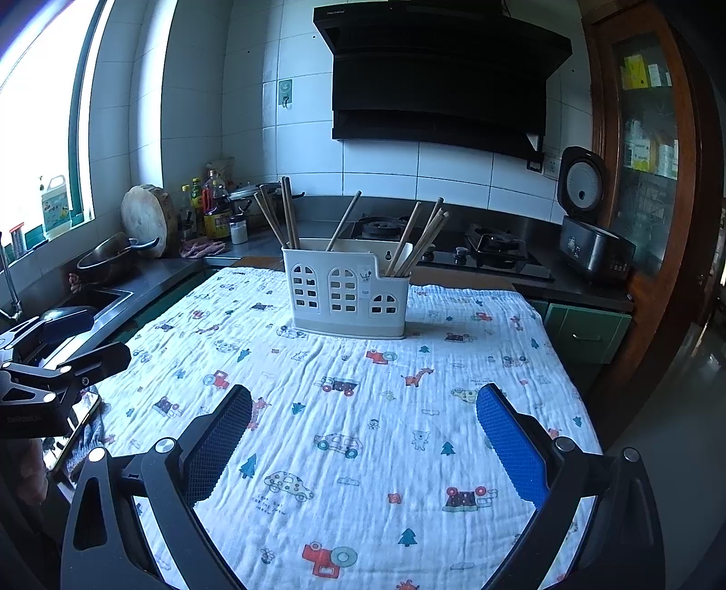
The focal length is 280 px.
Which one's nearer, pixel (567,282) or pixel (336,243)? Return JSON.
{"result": "pixel (336,243)"}
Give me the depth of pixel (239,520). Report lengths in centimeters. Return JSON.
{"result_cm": 19}
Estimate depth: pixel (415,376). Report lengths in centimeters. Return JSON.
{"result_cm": 37}
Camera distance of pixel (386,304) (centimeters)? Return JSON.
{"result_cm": 42}
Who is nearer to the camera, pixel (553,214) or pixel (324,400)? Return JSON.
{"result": "pixel (324,400)"}
